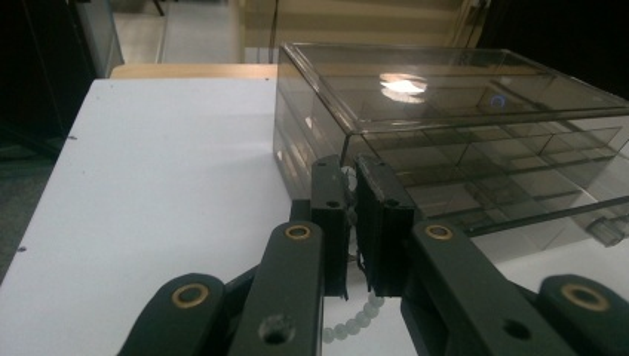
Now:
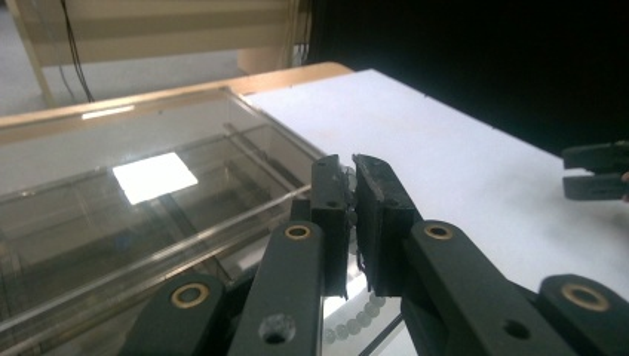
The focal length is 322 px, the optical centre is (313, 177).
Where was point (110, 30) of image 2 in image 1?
[301, 23]
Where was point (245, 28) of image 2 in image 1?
[410, 34]
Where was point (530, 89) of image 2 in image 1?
out of view
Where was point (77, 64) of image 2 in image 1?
[271, 48]
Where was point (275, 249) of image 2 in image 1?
on the gripper
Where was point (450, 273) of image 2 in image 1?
on the gripper
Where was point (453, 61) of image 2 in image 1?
out of view
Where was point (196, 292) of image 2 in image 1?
on the gripper
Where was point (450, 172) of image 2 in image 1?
out of view
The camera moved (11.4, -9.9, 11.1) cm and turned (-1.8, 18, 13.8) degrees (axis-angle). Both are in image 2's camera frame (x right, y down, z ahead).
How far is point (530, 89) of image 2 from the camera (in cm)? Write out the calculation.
Match in image 1: out of view, so can't triangulate
Depth by eye ≈ 75.4 cm
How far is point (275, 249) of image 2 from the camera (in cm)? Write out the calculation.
Match in image 1: it moves with the camera, so can't triangulate
Depth by eye ≈ 6.6 cm
